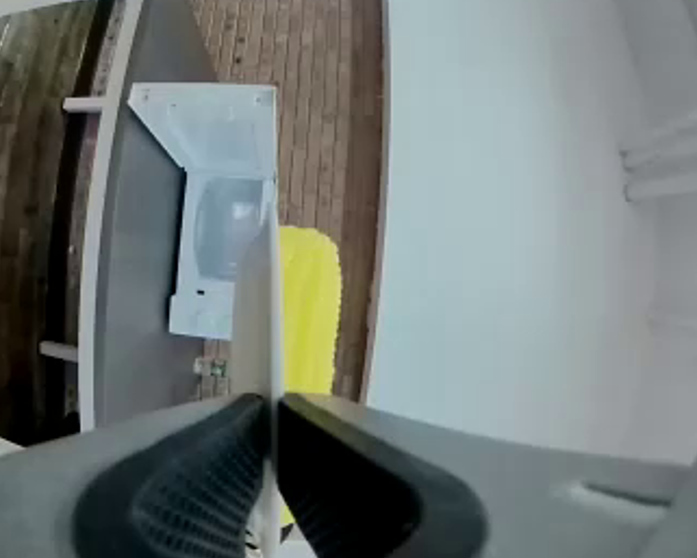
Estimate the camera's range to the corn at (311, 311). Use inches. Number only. 6.5
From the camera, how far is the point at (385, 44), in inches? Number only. 48.5
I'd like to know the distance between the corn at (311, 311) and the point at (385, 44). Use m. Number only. 1.492
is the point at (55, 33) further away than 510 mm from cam Yes
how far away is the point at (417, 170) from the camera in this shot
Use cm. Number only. 126.2
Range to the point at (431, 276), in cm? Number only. 130.6
